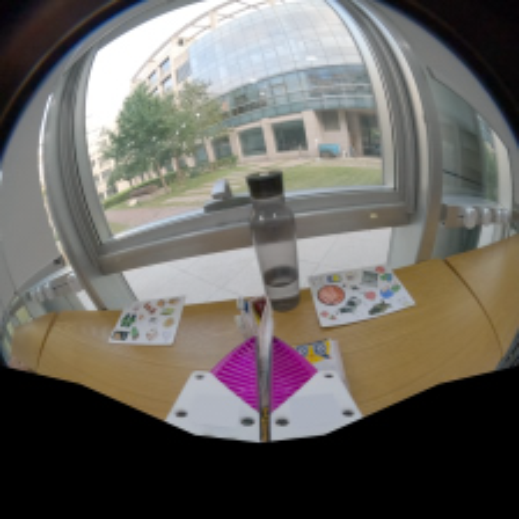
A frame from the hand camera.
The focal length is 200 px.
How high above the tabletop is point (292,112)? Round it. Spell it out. thirty-six centimetres
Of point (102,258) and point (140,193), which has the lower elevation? point (102,258)
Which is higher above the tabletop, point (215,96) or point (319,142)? point (215,96)
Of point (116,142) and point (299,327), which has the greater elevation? point (116,142)
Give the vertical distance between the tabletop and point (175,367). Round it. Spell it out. zero centimetres
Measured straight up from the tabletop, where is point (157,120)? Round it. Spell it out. forty-three centimetres
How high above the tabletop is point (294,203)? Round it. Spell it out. sixteen centimetres
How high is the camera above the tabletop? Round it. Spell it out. thirty centimetres
